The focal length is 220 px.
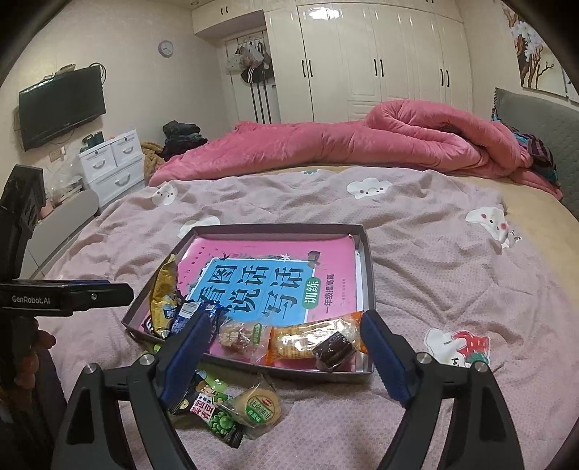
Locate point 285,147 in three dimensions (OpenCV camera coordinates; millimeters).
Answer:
(-5, -348, 677)

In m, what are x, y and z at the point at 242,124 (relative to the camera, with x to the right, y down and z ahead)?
(-0.308, -0.888, 1.329)

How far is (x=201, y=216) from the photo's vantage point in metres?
0.460

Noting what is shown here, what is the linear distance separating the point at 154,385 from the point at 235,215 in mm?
414

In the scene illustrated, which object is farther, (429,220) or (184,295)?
(429,220)

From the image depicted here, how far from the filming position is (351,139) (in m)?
0.637

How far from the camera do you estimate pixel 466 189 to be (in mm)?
421

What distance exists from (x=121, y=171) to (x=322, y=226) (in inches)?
62.29

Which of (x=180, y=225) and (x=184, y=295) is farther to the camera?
(x=180, y=225)

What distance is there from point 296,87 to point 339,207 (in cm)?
240.9

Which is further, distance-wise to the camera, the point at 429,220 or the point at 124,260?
the point at 124,260

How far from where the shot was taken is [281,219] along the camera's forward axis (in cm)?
39.9

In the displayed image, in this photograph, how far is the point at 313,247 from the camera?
338 mm

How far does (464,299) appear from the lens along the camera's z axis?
0.687 feet

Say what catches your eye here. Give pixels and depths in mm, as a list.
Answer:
- tray (367, 253): 276 mm

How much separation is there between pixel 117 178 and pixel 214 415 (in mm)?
1640

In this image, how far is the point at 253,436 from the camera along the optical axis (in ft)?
0.471

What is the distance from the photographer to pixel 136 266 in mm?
356
